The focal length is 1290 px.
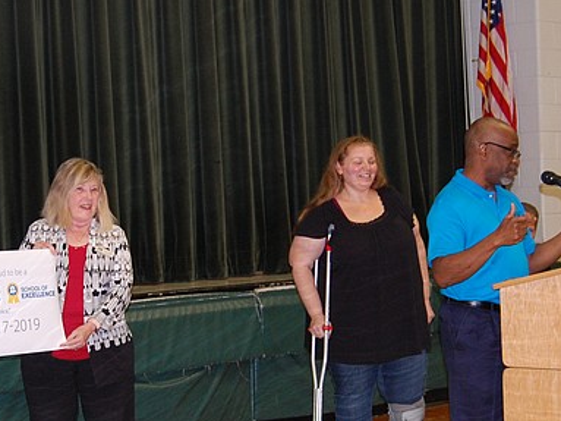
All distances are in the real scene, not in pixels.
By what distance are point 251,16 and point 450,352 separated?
385 cm

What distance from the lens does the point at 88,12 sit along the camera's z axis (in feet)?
23.4

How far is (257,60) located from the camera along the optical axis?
807 cm

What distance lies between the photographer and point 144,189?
24.2ft

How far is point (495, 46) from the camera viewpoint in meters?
9.04

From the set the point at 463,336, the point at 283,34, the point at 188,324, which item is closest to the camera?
the point at 463,336

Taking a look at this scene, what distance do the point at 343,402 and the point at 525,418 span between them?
1.48 m

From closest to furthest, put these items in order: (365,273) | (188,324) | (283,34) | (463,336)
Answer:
1. (463,336)
2. (365,273)
3. (188,324)
4. (283,34)

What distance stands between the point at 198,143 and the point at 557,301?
3.88 metres

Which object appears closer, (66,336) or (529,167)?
(66,336)

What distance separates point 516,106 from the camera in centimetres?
918

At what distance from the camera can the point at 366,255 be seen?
5.47 meters

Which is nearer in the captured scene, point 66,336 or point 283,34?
point 66,336

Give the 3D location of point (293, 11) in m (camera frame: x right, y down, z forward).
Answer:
(0.08, -1.25, 8.21)

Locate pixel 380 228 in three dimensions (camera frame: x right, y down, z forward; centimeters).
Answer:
(42, 7, 551)

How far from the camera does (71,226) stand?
186 inches

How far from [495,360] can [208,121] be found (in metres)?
3.52

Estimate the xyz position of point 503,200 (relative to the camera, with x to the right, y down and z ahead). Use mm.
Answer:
(811, -37, 4802)

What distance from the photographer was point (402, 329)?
218 inches

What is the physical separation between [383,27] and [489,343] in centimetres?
462

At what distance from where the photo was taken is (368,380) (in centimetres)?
561

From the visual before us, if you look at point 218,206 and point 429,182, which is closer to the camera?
point 218,206

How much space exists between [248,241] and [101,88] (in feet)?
4.64
